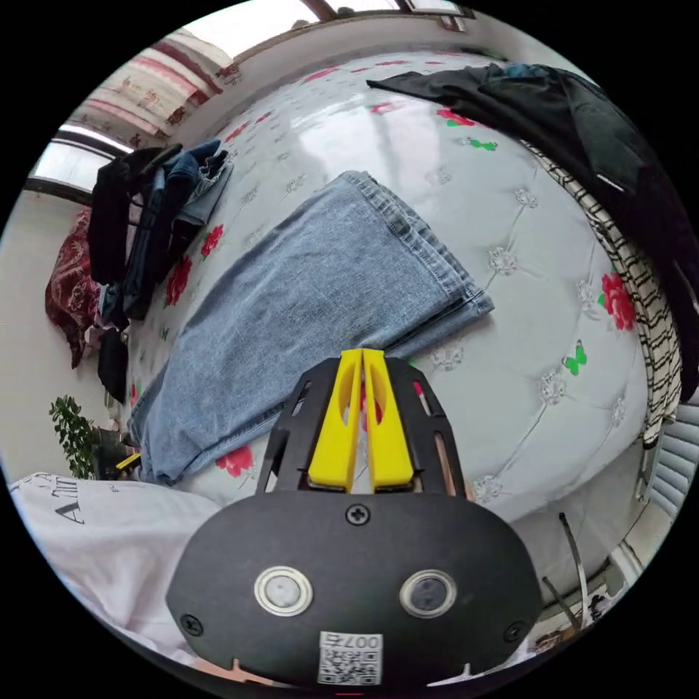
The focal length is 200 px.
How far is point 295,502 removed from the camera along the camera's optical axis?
0.153 ft

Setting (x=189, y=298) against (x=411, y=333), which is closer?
(x=411, y=333)

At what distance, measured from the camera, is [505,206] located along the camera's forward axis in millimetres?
161

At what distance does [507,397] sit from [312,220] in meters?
0.293

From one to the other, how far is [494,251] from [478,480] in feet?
0.762

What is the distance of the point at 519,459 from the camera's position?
0.472 feet

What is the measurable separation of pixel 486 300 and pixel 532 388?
3.77 inches

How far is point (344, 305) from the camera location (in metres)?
0.205

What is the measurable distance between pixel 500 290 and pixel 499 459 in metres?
0.163

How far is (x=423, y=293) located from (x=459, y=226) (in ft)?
0.330

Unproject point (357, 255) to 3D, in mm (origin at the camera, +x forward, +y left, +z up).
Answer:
(203, -6, 107)

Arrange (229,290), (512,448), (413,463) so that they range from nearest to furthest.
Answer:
(413,463) < (512,448) < (229,290)

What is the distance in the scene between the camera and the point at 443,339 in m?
0.182

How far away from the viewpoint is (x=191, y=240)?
1.243 feet

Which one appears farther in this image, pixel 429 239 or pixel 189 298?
pixel 189 298

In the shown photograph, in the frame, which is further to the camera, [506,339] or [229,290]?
[229,290]

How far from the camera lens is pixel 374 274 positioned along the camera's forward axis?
195 millimetres

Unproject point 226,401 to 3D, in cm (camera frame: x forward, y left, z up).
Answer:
(26.8, 18.6, -6.8)

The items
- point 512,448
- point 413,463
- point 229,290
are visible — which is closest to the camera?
point 413,463

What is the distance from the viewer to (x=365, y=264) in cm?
19.9

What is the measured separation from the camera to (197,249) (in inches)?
14.39

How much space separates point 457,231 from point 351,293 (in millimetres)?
137

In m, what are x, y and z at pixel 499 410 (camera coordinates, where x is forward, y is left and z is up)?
(0.158, -0.137, -0.050)
